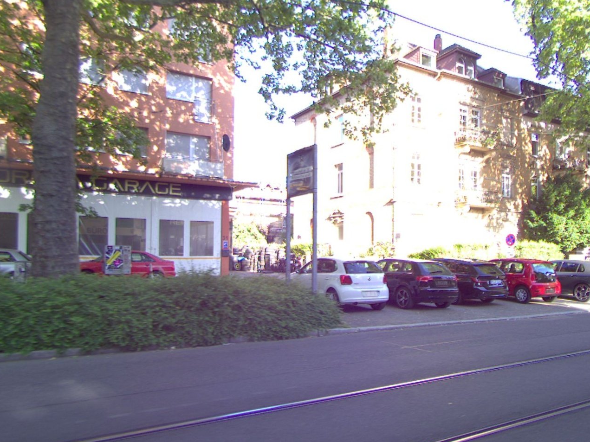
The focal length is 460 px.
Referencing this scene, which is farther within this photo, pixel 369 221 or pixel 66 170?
pixel 369 221

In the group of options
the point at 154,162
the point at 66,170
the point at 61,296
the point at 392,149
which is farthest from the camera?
the point at 392,149

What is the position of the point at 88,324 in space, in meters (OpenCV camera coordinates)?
(-3.27, 1.59, 7.27)

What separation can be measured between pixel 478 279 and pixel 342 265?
17.0ft

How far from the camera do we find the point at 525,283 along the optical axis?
1523 centimetres

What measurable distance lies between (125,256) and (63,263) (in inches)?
337

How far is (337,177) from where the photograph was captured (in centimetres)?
3443

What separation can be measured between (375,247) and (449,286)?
12.1 meters

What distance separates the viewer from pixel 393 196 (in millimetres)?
28655

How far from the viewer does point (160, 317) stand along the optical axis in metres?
7.98

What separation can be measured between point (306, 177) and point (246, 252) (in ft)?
89.4

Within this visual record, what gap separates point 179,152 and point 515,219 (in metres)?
25.8

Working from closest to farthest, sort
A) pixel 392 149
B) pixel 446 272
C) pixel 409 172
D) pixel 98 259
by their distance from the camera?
pixel 446 272 < pixel 98 259 < pixel 392 149 < pixel 409 172

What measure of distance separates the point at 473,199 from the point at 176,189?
1937cm

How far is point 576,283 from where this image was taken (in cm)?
1672

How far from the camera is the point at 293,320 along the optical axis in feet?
29.8

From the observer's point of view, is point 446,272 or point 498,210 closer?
point 446,272

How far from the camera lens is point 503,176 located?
114 feet

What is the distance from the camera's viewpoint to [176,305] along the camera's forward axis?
8259mm

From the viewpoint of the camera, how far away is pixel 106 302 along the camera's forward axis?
25.2 feet

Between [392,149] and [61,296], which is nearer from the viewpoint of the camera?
[61,296]

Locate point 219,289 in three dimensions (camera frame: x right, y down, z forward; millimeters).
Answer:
(-1442, 1269, 8775)

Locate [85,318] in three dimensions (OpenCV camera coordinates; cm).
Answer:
(-336, 151, 736)
